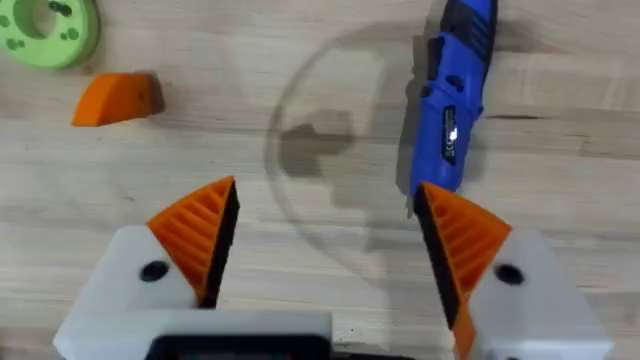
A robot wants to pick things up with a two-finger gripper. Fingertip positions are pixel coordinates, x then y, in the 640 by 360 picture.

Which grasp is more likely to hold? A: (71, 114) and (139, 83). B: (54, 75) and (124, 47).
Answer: A

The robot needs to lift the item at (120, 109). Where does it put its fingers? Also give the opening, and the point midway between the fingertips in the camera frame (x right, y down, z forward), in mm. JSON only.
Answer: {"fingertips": [[90, 139], [121, 61]], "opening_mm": 71, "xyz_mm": [-176, -58, 293]}

